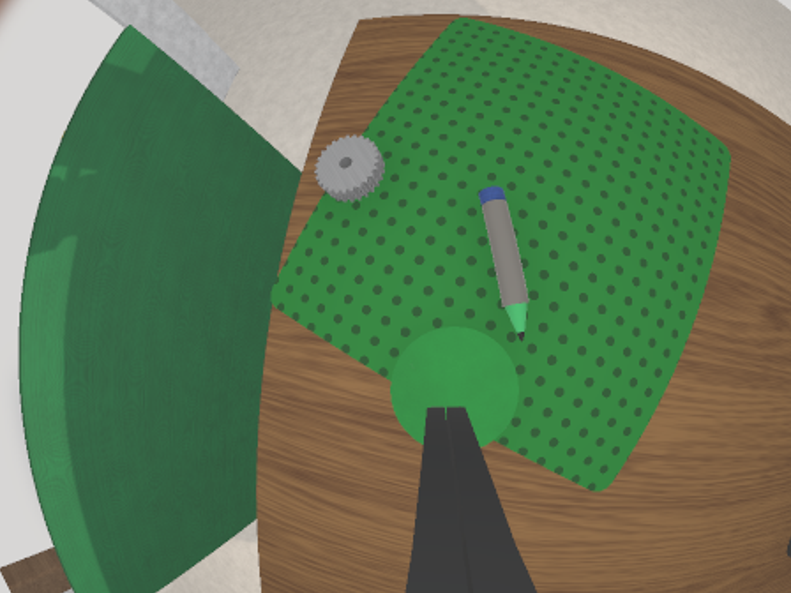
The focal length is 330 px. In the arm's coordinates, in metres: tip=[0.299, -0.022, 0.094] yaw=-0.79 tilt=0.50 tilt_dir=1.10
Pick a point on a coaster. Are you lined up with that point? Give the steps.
Coaster: pixel (456, 380)
Where the gripper would land: (458, 376)
Offset right in the picture ≈ -0.001 m
Offset up in the picture ≈ -0.003 m
Picture right, in the arm's axes = (cos(yaw), sin(yaw)) = (cos(-0.79), sin(-0.79)) = (0.704, -0.710)
Picture up, in the arm's axes = (-sin(yaw), cos(yaw)) = (0.710, 0.704)
Move = offset right · picture right + offset up · picture up = -0.001 · (0.704, -0.710) + (-0.003) · (0.710, 0.704) = (-0.003, -0.001) m
Goal = tip + move = (0.299, -0.022) + (-0.003, -0.001) = (0.296, -0.023) m
Distance to move = √((-0.003)² + (-0.001)²) = 0.003 m
Lined up (within 0.02 m)? 0.003 < 0.02, so yes
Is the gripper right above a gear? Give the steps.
Gear: pixel (354, 177)
Where the gripper would land: (458, 376)
Offset right in the picture ≈ -0.073 m
Offset up in the picture ≈ 0.150 m
Picture right, in the arm's axes = (cos(yaw), sin(yaw)) = (cos(-0.79), sin(-0.79)) = (0.704, -0.710)
Picture up, in the arm's axes = (-sin(yaw), cos(yaw)) = (0.710, 0.704)
Move = offset right · picture right + offset up · picture up = -0.073 · (0.704, -0.710) + 0.150 · (0.710, 0.704) = (0.055, 0.157) m
Goal = tip + move = (0.299, -0.022) + (0.055, 0.157) = (0.354, 0.135) m
Distance to move = √(0.055² + 0.157²) = 0.166 m
Lined up (within 0.02 m)? 0.166 ≥ 0.02, so no
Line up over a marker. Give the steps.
Marker: pixel (505, 256)
Where the gripper would land: (458, 376)
Offset right in the picture ≈ 0.034 m
Offset up in the picture ≈ 0.080 m
Picture right, in the arm's axes = (cos(yaw), sin(yaw)) = (cos(-0.79), sin(-0.79)) = (0.704, -0.710)
Picture up, in the arm's axes = (-sin(yaw), cos(yaw)) = (0.710, 0.704)
Move = offset right · picture right + offset up · picture up = 0.034 · (0.704, -0.710) + 0.080 · (0.710, 0.704) = (0.081, 0.032) m
Goal = tip + move = (0.299, -0.022) + (0.081, 0.032) = (0.380, 0.010) m
Distance to move = √(0.081² + 0.032²) = 0.087 m
Lined up to begin with (within 0.02 m)? 0.087 ≥ 0.02, so no
